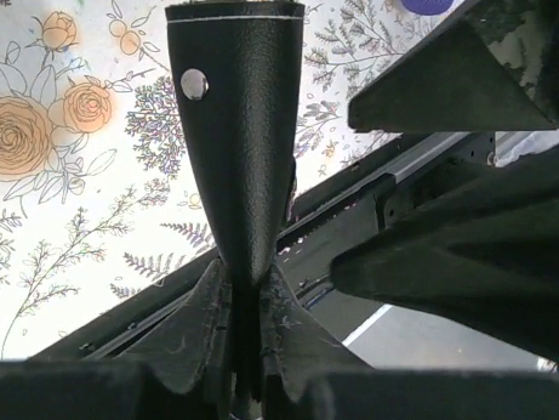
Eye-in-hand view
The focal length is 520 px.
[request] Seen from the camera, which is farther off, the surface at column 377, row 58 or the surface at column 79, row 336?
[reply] surface at column 377, row 58
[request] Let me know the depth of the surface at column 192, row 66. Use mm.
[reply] 106
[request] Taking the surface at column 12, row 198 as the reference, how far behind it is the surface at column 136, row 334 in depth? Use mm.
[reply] 72
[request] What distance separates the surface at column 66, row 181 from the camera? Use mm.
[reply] 270
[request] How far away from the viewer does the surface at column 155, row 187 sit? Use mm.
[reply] 308
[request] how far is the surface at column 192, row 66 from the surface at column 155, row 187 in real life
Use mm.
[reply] 210
